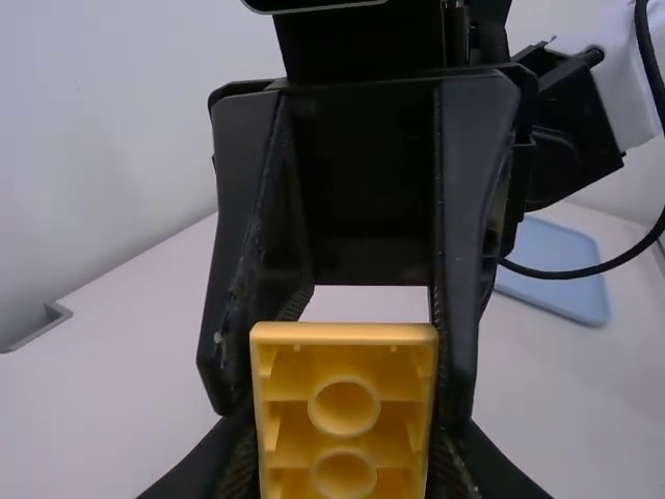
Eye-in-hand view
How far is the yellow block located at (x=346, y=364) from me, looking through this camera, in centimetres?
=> Roughly 7.0cm.
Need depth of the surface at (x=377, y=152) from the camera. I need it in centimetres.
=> Close to 11.9cm.
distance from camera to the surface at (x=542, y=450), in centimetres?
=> That's 35.8cm.
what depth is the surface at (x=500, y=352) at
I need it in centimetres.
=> 45.5cm.
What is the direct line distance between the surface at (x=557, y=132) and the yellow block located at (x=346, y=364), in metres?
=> Just about 0.171m.
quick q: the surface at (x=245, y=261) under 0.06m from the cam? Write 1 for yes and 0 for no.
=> 0
